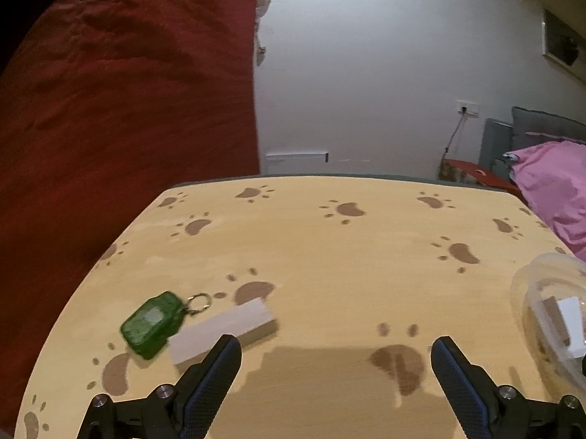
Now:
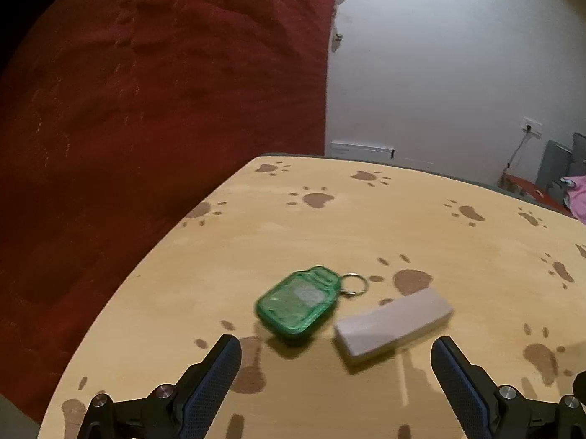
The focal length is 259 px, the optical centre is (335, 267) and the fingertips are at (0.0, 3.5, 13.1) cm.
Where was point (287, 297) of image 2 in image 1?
[139, 320]
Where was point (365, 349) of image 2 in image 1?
[183, 358]
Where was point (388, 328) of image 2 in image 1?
[204, 340]
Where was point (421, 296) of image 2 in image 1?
[244, 308]
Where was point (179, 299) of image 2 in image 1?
[86, 330]
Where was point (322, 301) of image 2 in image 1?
[160, 321]
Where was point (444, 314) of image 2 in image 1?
[263, 323]
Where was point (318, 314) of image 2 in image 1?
[155, 331]
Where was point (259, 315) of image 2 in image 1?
[123, 336]
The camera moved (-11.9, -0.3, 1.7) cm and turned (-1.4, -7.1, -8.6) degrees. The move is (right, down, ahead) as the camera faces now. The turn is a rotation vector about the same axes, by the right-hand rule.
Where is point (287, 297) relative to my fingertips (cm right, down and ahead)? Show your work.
Match in image 1: (139, 320)
Lens distortion: too large to triangulate
Depth ~ 17.9 cm
Right of the camera = (x - centre x) * depth / focal length = (287 - 335) * 17.9 / 259 = -3.3 cm
Down from the camera = (y - centre y) * depth / focal length = (297 - 267) * 17.9 / 259 = 2.1 cm
From the fingertips = (right, down, depth) - fingertips = (-3.3, 2.1, 17.9) - (0.0, 3.5, 13.1) = (-3.3, -1.4, 4.8) cm
If I closed now, would that point be between the fingertips? no
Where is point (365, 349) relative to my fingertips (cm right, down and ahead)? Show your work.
Match in image 1: (183, 358)
Lens distortion: too large to triangulate
Depth ~ 15.7 cm
Right of the camera ~ 1.9 cm
Down from the camera ~ 5.2 cm
From the fingertips = (right, down, depth) - fingertips = (1.9, 5.2, 15.7) - (0.0, 3.5, 13.1) = (1.9, 1.7, 2.6) cm
If I closed now, would that point be between the fingertips? no
